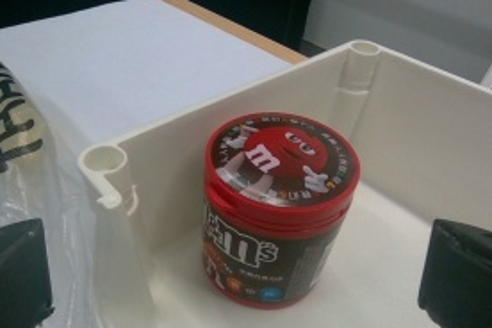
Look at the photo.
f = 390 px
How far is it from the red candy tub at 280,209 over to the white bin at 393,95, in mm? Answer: The straight-line distance between the red candy tub at 280,209 and the white bin at 393,95 is 139 mm.
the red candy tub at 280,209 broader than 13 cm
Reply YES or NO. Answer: NO.
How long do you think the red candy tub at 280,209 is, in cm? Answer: The estimate for the length of the red candy tub at 280,209 is 9.2 cm.
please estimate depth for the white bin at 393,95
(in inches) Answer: The white bin at 393,95 has a depth from the camera of 9.0 in.
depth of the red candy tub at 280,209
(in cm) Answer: The depth of the red candy tub at 280,209 is 14.2 cm.
